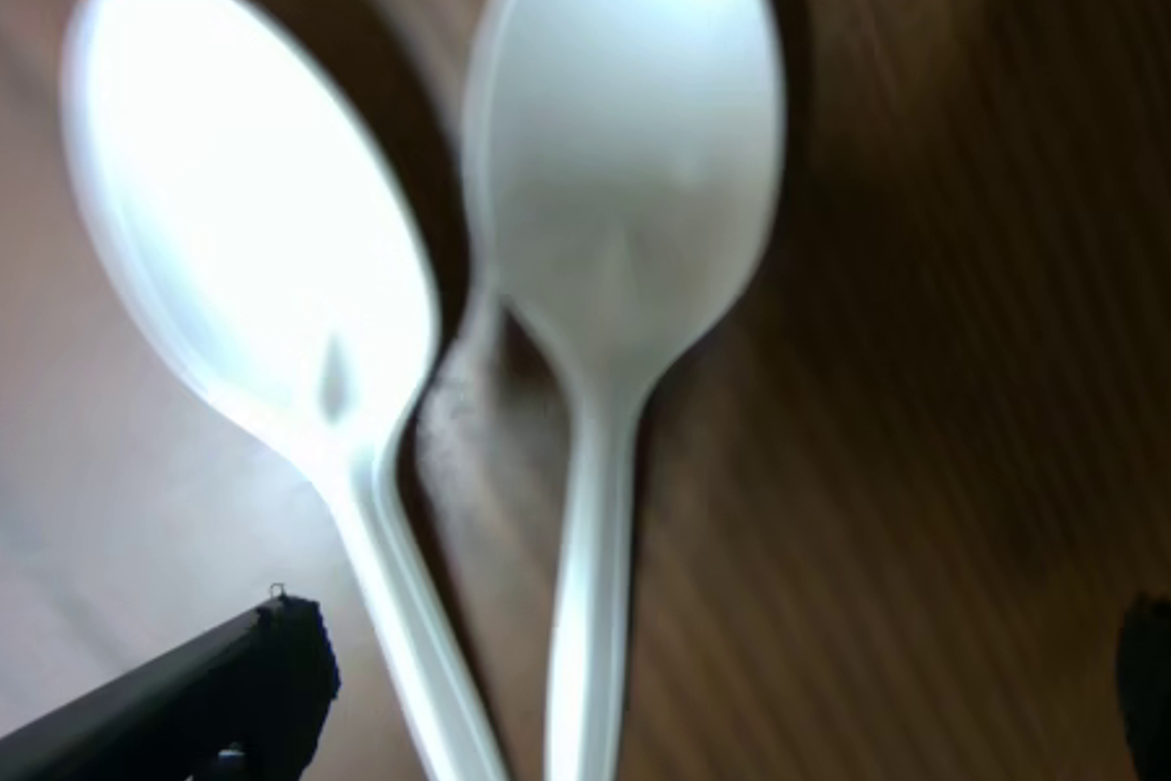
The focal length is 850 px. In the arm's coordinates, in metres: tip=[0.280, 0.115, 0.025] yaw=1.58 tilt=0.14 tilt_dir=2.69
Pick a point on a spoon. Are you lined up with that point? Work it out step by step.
Spoon: pixel (258, 253)
Where the gripper would land: (694, 486)
Error right in the image ≈ -0.057 m
Error up in the image ≈ 0.039 m
Image right, in the arm's axes = (cos(yaw), sin(yaw)) = (cos(1.58), sin(1.58)) = (-0.009, 1.000)
Image up, in the arm's axes = (-sin(yaw), cos(yaw)) = (-1.000, -0.009)
Move = error right · image right + error up · image up = -0.057 · (-0.009, 1.000) + 0.039 · (-1.000, -0.009) = (-0.038, -0.057) m
New position = tip + move = (0.280, 0.115) + (-0.038, -0.057) = (0.242, 0.058) m
Length of the move = √((-0.038)² + (-0.057)²) = 0.069 m
Lined up (within 0.02 m)? 0.069 ≥ 0.02, so no
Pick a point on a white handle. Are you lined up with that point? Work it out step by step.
White handle: pixel (594, 563)
Where the gripper would land: (694, 486)
Error right in the image ≈ -0.016 m
Error up in the image ≈ -0.012 m
Image right, in the arm's axes = (cos(yaw), sin(yaw)) = (cos(1.58), sin(1.58)) = (-0.009, 1.000)
Image up, in the arm's axes = (-sin(yaw), cos(yaw)) = (-1.000, -0.009)
Move = error right · image right + error up · image up = -0.016 · (-0.009, 1.000) + (-0.012) · (-1.000, -0.009) = (0.012, -0.016) m
New position = tip + move = (0.280, 0.115) + (0.012, -0.016) = (0.292, 0.099) m
Length of the move = √(0.012² + (-0.016)²) = 0.02000 m
Lined up (within 0.02 m)? 0.02000 ≥ 0.02, so no
